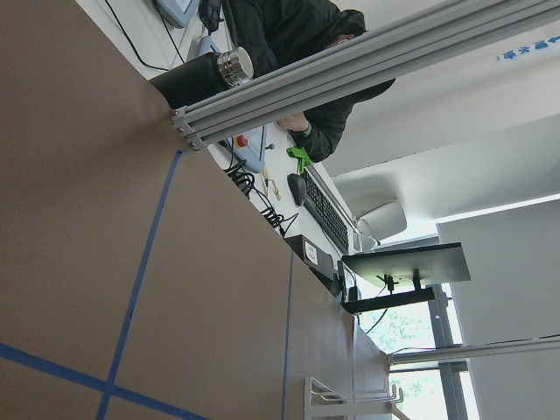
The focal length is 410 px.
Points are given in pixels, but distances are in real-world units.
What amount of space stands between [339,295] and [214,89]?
3.014ft

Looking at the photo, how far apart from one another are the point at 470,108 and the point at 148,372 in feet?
7.768

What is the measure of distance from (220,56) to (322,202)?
0.924 metres

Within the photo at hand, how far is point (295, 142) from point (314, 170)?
0.154 meters

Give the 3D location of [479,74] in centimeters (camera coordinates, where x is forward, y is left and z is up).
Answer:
(228.2, -111.6, 77.4)

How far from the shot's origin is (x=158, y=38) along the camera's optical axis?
2.716 ft

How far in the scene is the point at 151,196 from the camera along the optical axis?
0.545 metres

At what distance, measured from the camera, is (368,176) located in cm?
253.1

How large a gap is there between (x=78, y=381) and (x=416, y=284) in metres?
1.102

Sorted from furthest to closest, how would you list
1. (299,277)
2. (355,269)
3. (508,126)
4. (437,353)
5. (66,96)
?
(508,126) → (437,353) → (355,269) → (299,277) → (66,96)

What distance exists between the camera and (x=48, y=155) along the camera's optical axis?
41.9 centimetres

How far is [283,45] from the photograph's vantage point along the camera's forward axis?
4.239 feet

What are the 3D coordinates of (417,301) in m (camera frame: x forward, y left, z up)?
(1.273, -0.430, -0.279)

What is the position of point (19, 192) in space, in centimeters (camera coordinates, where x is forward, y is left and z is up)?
(38.2, 24.6, 1.8)

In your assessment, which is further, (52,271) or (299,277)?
(299,277)

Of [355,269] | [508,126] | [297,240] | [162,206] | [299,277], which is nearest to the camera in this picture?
[162,206]

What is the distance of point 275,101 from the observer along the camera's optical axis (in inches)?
22.43

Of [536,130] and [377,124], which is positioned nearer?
[536,130]

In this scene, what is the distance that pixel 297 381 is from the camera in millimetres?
799

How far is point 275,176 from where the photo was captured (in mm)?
1198

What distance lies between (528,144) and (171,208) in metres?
2.313

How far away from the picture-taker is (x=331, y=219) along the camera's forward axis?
1.543 m
